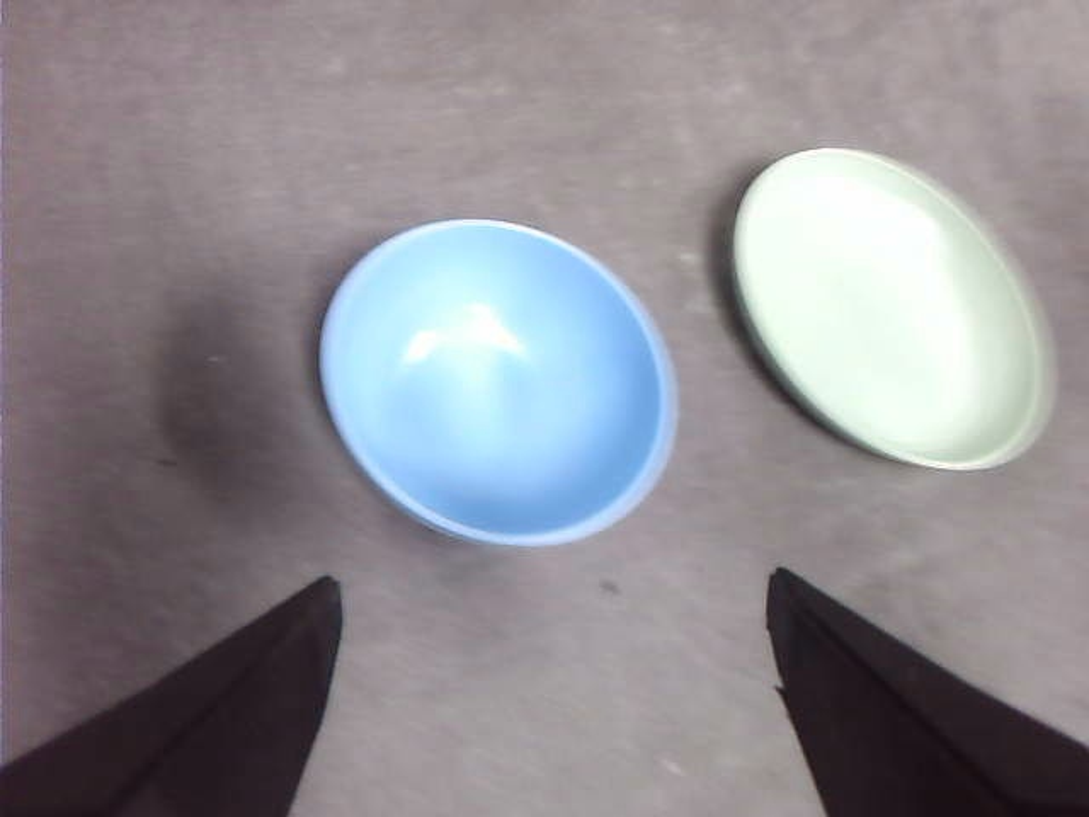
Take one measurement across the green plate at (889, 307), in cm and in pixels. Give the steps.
True size ≈ 20.2 cm
Edges: (760, 172), (1016, 455)
Size in pixels = √((1016 - 760)² + (455 - 172)²) = 382 px
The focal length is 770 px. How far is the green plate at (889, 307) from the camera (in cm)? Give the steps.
Distance = focal length · true size / size in pixels = 770 · 20.2 / 382 = 40.7 cm
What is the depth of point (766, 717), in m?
0.334
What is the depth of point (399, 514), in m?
0.320
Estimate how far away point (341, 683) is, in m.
0.286
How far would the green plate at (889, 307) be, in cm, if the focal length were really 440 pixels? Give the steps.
Distance = focal length · true size / size in pixels = 440 · 20.2 / 382 = 23.3 cm
